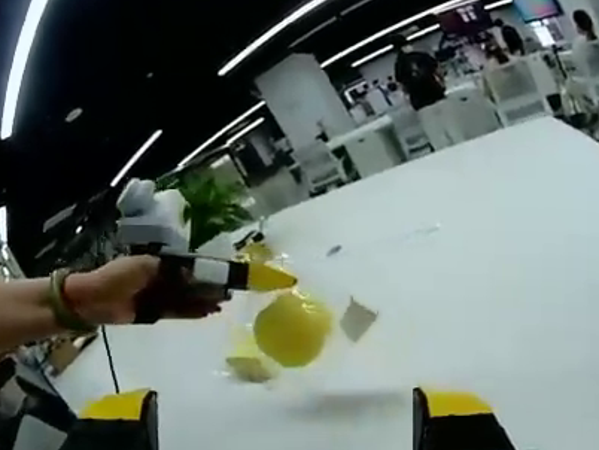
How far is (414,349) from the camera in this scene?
0.331 meters

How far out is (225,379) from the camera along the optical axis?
0.466 m

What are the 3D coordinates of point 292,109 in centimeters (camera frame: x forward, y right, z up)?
(560.0, -10.8, 215.9)

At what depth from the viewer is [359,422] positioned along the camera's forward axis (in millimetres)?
274

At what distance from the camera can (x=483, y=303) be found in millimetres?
333

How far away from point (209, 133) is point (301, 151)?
8.092 ft

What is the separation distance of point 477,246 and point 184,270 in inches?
16.70

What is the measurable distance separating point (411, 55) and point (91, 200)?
5.448m

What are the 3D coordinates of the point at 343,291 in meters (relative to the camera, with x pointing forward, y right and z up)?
(0.546, 0.079, -0.117)

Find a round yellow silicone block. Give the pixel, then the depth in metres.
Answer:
(291, 328), 0.299 metres

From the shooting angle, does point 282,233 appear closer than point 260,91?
Yes

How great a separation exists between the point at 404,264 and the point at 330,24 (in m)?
5.797

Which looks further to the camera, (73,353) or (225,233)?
(73,353)

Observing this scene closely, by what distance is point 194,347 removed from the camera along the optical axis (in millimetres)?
633

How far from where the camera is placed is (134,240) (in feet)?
0.932

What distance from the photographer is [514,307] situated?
293 mm

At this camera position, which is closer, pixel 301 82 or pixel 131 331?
pixel 131 331

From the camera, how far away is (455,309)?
35.4 cm

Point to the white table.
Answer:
(550,291)
